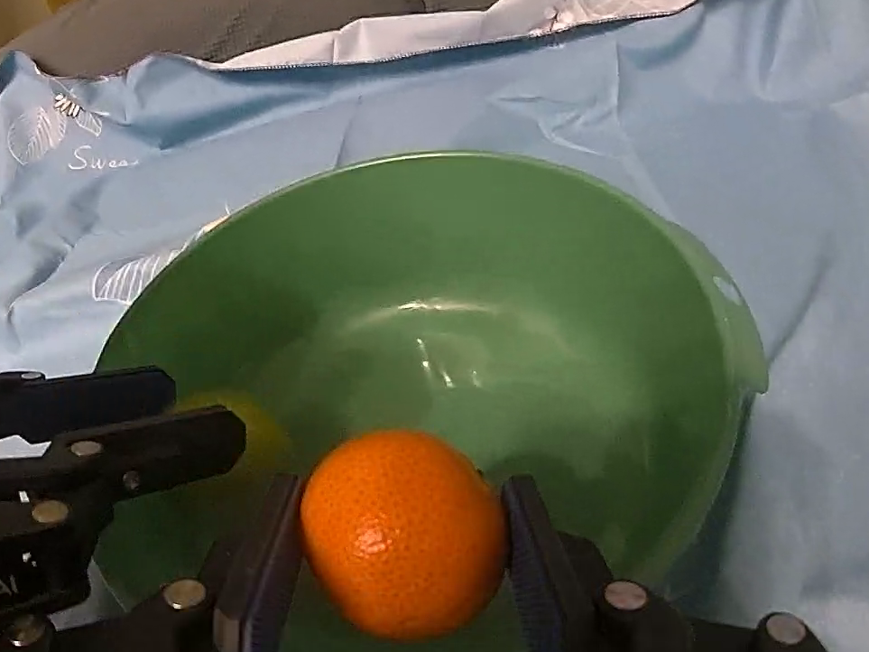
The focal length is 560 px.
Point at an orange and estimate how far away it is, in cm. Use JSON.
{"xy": [405, 545], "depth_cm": 9.3}
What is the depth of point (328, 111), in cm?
47.7
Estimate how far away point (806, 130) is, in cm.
33.5
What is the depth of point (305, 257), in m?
0.241
